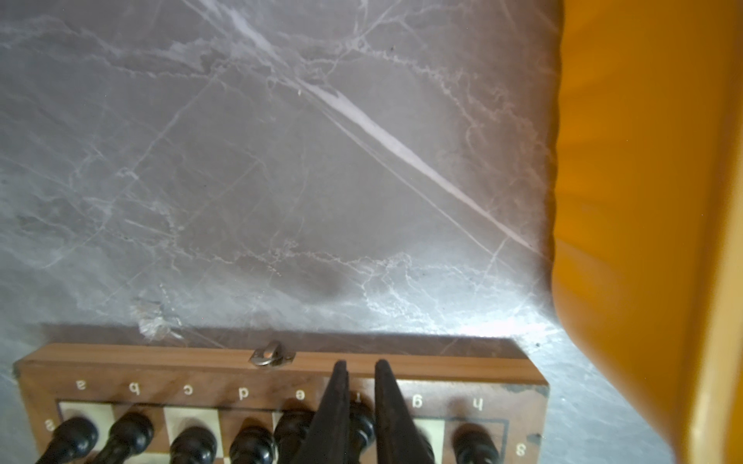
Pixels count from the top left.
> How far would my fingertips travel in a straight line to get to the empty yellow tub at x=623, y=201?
About 9.3 centimetres from the empty yellow tub at x=623, y=201.
